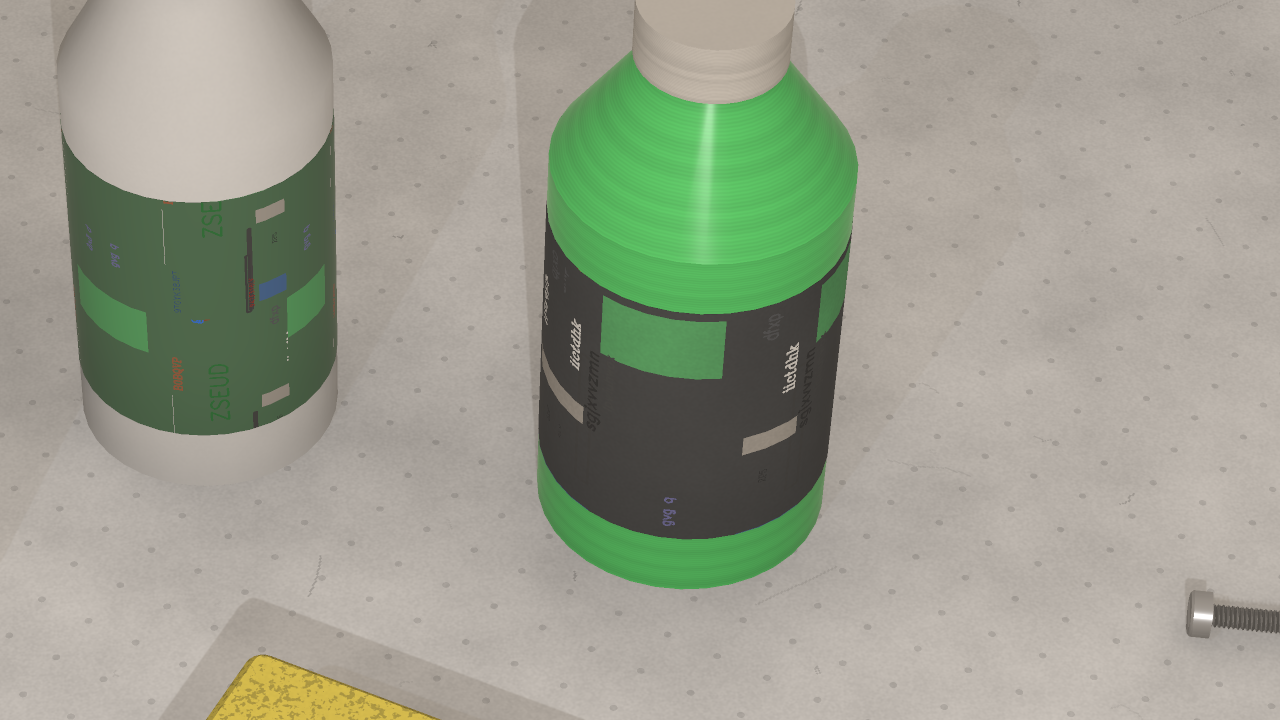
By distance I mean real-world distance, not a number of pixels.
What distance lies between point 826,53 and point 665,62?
203 millimetres

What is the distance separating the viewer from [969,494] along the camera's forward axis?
0.82 m

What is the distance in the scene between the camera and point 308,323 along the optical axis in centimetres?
80.0

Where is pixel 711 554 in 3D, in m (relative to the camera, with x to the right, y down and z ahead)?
(0.014, 0.039, 0.795)

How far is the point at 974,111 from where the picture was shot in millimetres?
913

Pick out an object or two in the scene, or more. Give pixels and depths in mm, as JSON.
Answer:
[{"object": "bottle", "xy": [693, 299], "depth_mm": 745}]

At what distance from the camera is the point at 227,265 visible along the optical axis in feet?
2.54

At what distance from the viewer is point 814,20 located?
935 millimetres

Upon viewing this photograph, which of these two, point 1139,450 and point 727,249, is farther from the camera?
point 1139,450

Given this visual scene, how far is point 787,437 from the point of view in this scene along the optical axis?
0.78m

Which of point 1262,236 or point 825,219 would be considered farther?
point 1262,236

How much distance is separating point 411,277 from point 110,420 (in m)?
0.08

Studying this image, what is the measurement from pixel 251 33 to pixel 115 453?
11.3cm

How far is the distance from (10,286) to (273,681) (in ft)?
0.53

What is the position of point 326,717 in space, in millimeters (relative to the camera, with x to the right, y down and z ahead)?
(-58, 66, 725)

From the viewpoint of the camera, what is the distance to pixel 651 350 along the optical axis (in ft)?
2.48

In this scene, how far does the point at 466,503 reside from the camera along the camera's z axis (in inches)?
32.13

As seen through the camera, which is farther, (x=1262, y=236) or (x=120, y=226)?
(x=1262, y=236)
